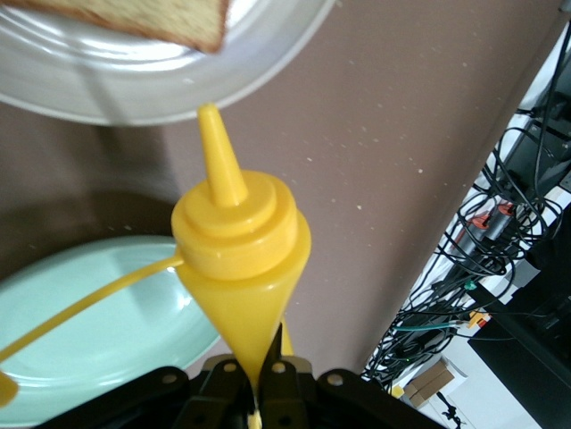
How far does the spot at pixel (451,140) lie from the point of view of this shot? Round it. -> 0.39 meters
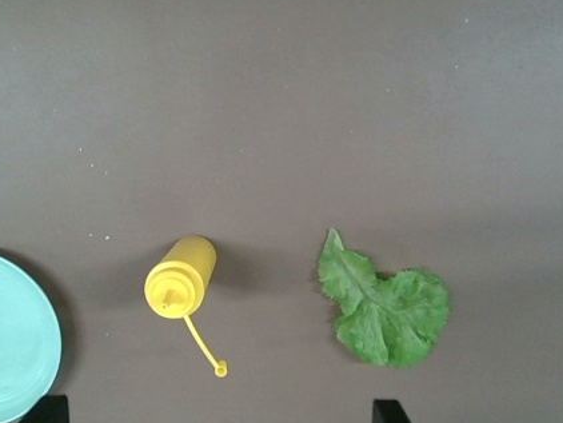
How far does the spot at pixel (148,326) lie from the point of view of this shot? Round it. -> 0.55 meters
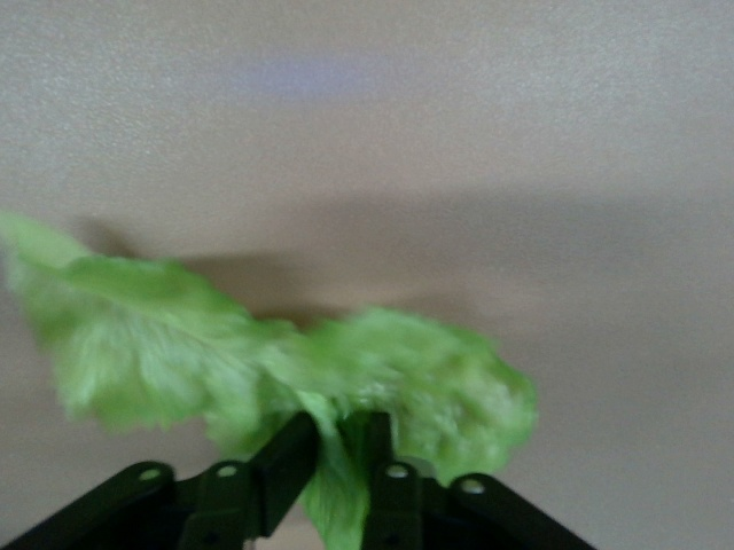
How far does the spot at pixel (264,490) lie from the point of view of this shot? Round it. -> 0.11 meters
